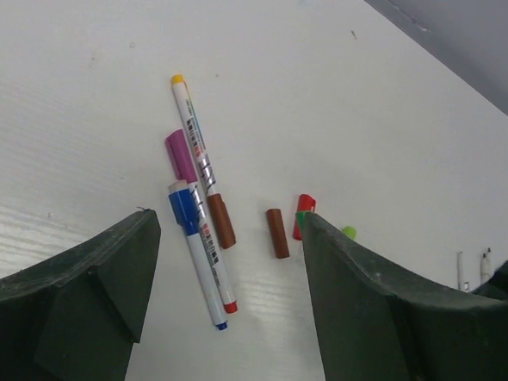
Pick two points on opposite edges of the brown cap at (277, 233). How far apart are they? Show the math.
Physical span ≈ 4.2 cm
Edges: (272, 208), (283, 258)
Span in the image = √((283 - 272)² + (258 - 208)²) = 51 px
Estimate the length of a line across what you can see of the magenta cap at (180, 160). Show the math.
Physical span ≈ 3.9 cm
Edges: (173, 133), (187, 183)
Span in the image = √((187 - 173)² + (183 - 133)²) = 52 px
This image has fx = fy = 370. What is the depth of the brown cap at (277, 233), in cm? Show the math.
Depth = focal length · physical span / span in the image = 370 · 4.2 / 51 = 30.5 cm
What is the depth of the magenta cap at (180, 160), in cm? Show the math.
Depth = focal length · physical span / span in the image = 370 · 3.9 / 52 = 27.8 cm
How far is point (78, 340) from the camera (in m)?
0.08
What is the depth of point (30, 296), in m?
0.07
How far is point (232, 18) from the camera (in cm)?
35.4
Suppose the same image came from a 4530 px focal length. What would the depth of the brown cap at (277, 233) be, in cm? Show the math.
Depth = focal length · physical span / span in the image = 4530 · 4.2 / 51 = 373.1 cm
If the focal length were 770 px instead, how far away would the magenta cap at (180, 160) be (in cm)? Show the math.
Depth = focal length · physical span / span in the image = 770 · 3.9 / 52 = 57.8 cm
